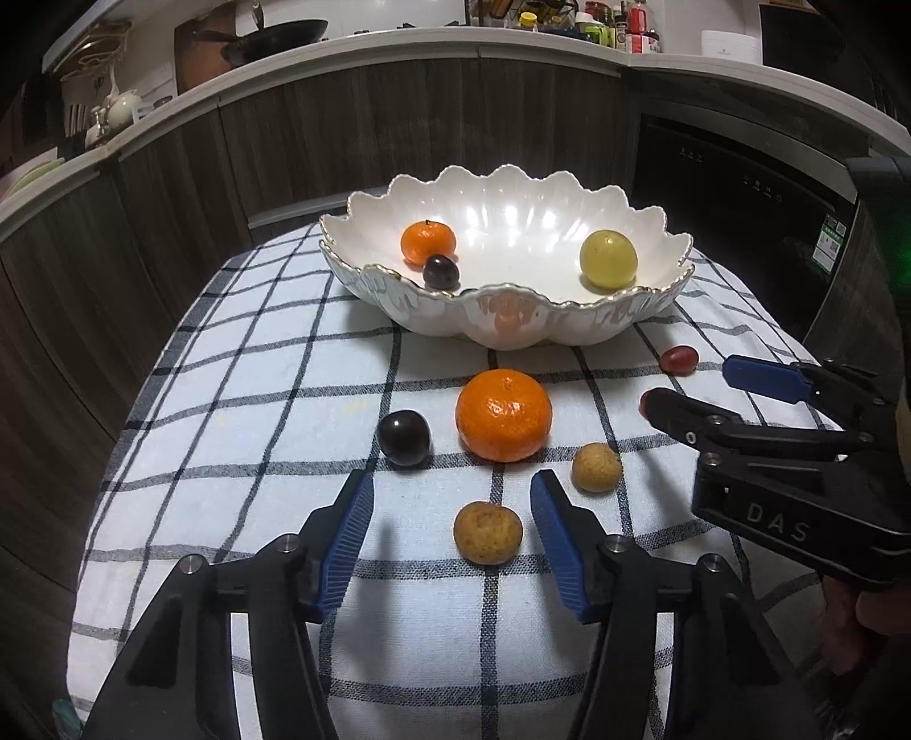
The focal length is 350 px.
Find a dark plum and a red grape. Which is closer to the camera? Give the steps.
Dark plum: at (403, 437), depth ≈ 15.0 cm
Red grape: at (679, 359), depth ≈ 19.2 cm
Comparison: 15.0 < 19.2
Answer: dark plum
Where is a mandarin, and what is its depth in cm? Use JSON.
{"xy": [504, 414], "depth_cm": 14.4}
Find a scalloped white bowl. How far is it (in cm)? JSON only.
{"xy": [501, 325], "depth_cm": 16.2}
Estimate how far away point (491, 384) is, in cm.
15.4
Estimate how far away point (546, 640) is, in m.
0.103
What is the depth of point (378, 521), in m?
0.144
